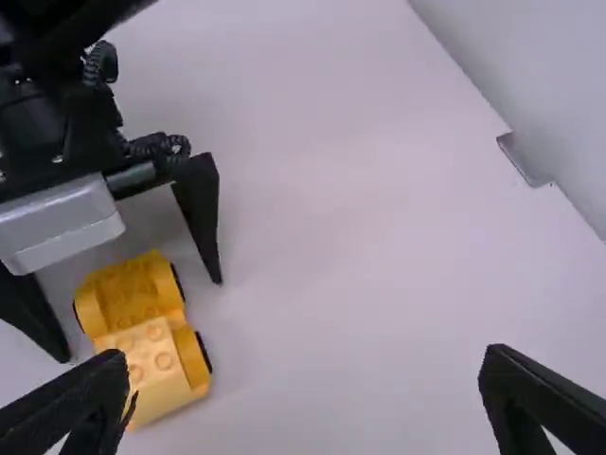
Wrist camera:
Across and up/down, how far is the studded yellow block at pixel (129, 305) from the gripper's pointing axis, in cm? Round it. You'd move 11 centimeters left and 6 centimeters down.
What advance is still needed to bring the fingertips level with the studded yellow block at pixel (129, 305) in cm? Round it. About 11 centimeters along the axis.
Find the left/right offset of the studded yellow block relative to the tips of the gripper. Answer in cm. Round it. Maybe 11 centimeters left.
